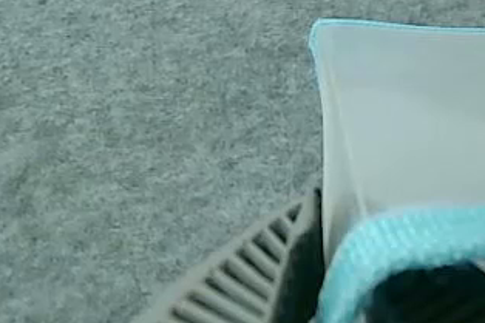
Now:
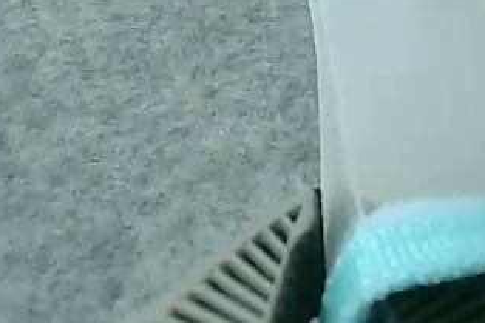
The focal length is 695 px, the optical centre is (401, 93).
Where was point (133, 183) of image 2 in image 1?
[152, 249]
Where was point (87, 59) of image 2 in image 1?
[113, 127]
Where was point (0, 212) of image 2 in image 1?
[22, 273]
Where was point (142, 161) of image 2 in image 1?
[162, 228]
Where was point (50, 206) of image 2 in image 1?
[71, 269]
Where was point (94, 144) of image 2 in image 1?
[117, 210]
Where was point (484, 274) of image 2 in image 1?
on the gripper
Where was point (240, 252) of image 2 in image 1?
on the gripper
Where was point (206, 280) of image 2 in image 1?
on the gripper
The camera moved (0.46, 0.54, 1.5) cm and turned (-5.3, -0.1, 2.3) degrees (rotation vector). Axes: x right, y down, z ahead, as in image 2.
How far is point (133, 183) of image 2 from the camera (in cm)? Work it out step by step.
Match in image 1: (152, 249)
Lens distortion: small
Corrected for the turn = (152, 249) rotated by (5.3, 0.1, -2.3) degrees = (163, 192)
Disparity in x = 163 - 133 = 30 px
Pixels from centre = 163 - 401 = -238 px
Depth = (focal length × move right - pixels from centre × move ahead) / disparity = (695 × 0.46 - (-238) × 1.5) / 30 = (319.7 - (-357)) / 30 = 676.7 / 30 = 22.6 cm
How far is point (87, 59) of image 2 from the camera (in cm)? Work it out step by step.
Match in image 1: (113, 127)
Lens distortion: small
Corrected for the turn = (113, 127) rotated by (5.3, 0.1, -2.3) degrees = (115, 74)
Disparity in x = 115 - 87 = 28 px
Pixels from centre = 115 - 401 = -286 px
Depth = (focal length × move right - pixels from centre × move ahead) / disparity = (695 × 0.46 - (-286) × 1.5) / 28 = (319.7 - (-429)) / 28 = 748.7 / 28 = 26.7 cm
